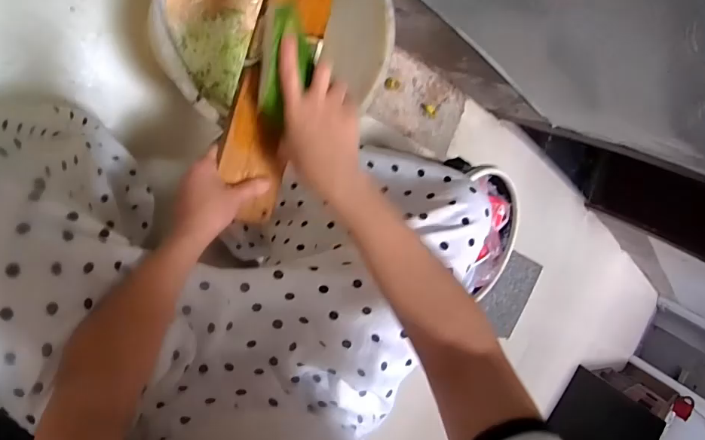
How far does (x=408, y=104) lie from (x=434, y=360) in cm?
67.4

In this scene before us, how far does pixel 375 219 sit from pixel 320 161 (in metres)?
0.069

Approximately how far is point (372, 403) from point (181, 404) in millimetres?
232

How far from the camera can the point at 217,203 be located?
0.433m

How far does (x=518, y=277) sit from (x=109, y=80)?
133.0cm

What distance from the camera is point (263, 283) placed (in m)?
0.477

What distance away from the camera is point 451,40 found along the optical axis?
763 millimetres

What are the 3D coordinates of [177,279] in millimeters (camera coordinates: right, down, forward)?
(-153, 54, 385)

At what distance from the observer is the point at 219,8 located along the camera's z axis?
2.122 ft

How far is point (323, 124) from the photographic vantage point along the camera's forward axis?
409mm

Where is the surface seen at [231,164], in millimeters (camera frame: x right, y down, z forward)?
(-124, -58, 466)

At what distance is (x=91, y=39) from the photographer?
56.1 centimetres

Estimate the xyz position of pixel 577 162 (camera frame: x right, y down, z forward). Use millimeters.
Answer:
(807, -191, 1483)

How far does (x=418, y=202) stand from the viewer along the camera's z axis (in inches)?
21.66

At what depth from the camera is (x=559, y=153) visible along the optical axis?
1386 millimetres

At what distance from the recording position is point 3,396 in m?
0.275
